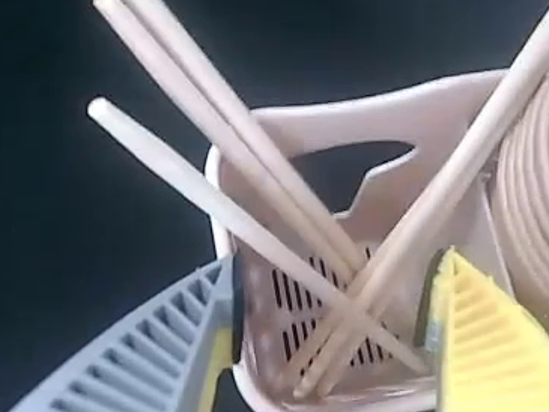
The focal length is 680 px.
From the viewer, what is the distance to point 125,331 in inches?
4.19

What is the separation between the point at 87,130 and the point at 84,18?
0.206 feet

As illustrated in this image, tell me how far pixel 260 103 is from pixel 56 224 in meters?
0.115

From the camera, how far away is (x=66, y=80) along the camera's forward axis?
35.2cm

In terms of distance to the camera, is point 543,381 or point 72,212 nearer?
point 543,381

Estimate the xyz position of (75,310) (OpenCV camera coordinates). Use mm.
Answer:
(-90, 47, 322)

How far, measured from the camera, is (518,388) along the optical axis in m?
0.094

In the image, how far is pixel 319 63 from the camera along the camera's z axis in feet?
1.160

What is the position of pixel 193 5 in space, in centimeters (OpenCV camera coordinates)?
(-4.3, -10.7, 36.3)

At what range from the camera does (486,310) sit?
112 millimetres

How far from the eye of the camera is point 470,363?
0.099 m

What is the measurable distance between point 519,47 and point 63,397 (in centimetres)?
32.7

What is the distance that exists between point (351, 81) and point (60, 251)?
0.165 metres

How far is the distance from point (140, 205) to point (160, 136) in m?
0.036

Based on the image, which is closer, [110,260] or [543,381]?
[543,381]

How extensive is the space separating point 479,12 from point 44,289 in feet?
0.859

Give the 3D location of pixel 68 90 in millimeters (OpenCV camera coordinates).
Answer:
(-104, -58, 350)

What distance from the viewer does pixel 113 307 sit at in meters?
0.322

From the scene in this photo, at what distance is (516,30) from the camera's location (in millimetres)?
359

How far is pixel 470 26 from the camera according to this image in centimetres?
35.9
